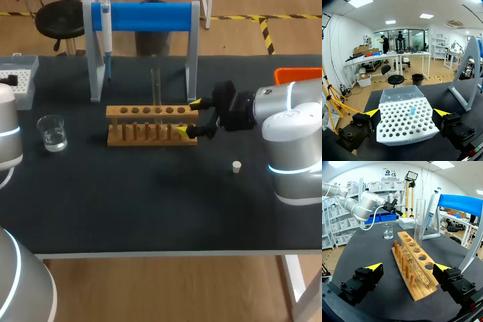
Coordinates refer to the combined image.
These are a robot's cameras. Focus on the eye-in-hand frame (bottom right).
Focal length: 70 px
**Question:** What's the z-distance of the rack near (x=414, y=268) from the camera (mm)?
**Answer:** 215 mm

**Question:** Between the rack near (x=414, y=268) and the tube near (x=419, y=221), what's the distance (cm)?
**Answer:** 14.8 cm

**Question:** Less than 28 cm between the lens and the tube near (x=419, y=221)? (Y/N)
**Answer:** Y

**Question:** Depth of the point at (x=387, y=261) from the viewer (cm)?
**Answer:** 26.7 cm

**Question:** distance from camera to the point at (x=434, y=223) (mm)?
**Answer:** 2828 mm

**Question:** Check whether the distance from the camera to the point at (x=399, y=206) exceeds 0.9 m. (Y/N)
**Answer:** Y

